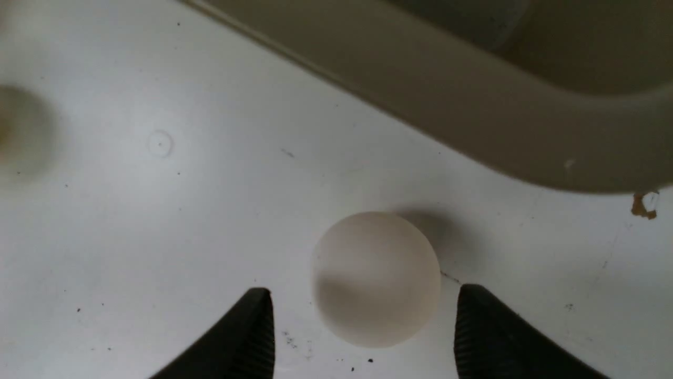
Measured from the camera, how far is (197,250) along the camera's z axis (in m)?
0.18

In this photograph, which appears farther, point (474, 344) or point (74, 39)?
point (74, 39)

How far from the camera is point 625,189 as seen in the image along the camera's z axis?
0.247ft

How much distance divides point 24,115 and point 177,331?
0.10 metres

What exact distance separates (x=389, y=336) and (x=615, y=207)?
89 millimetres

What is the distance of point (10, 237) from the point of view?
18.5 centimetres

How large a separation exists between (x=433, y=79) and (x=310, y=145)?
0.10m

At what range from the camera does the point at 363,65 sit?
0.253 feet

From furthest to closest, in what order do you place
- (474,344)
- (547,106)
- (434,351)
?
1. (434,351)
2. (474,344)
3. (547,106)

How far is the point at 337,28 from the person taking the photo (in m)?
0.08

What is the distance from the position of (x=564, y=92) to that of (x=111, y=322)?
0.580 ft

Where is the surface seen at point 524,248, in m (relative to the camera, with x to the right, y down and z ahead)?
(0.062, 0.018, 0.166)

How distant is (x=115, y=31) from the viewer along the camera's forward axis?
0.572 ft

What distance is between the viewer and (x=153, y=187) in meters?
0.18

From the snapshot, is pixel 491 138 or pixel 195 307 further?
pixel 195 307

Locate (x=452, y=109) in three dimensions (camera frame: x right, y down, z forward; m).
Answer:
(0.017, -0.014, 0.076)

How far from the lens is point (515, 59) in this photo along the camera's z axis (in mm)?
157

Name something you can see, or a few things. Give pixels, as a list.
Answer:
- ball (376, 279)
